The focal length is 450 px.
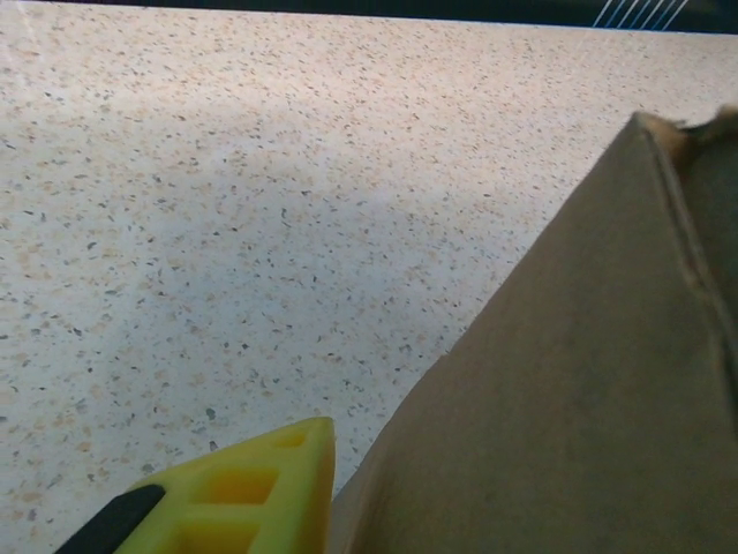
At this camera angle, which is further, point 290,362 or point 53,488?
point 290,362

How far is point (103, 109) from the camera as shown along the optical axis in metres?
0.233

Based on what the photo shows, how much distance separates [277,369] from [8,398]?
0.093 m

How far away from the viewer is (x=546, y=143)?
0.315 metres

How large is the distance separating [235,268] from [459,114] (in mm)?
193

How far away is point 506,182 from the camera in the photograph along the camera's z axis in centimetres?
28.2

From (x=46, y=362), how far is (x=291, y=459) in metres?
0.141

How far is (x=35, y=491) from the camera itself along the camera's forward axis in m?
0.144

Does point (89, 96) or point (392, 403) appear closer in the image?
point (392, 403)

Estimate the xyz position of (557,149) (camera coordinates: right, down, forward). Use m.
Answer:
(0.133, -0.089, 0.315)

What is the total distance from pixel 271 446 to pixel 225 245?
148 millimetres

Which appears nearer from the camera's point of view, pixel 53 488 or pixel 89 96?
pixel 53 488

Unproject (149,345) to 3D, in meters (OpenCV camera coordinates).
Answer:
(-0.087, 0.027, 0.177)

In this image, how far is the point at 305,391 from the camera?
0.182 meters

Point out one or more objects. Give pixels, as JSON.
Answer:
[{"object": "raised panel", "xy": [554, 404]}]

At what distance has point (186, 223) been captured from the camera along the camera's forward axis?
21.0cm

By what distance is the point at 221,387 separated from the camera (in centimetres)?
17.5

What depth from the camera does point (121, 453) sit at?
0.510 ft
